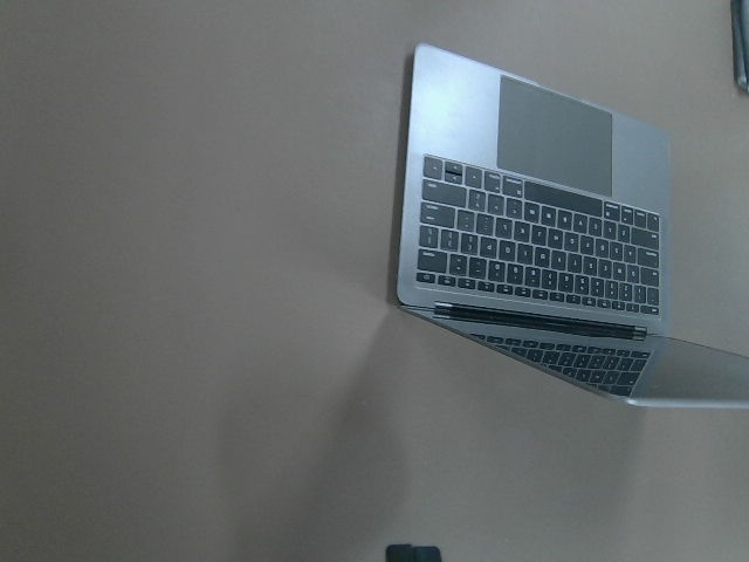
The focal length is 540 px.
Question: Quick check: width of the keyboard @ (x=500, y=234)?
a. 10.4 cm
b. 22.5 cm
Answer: a

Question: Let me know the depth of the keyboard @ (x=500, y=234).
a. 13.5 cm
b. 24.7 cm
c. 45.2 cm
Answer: c

